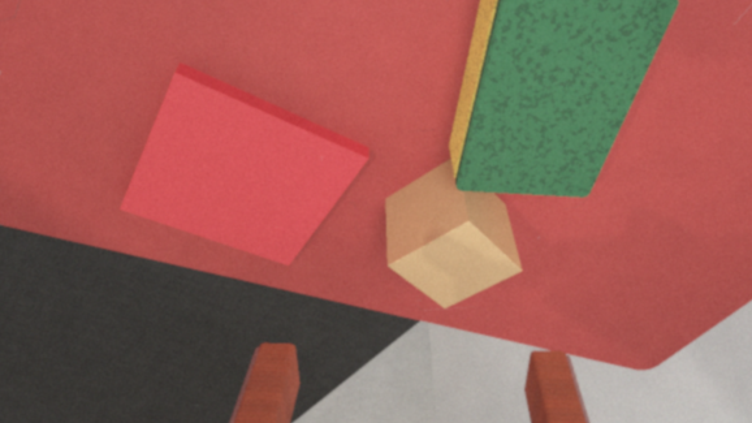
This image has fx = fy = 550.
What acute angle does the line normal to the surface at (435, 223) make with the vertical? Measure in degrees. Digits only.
90
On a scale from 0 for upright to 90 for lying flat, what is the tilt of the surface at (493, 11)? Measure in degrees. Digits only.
2
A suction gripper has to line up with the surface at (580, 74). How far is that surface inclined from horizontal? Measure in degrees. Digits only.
0
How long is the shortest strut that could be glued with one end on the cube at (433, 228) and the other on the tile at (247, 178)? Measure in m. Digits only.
0.025
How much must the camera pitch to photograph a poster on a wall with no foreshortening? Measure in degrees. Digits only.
45
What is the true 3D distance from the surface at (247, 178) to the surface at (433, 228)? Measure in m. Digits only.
0.095
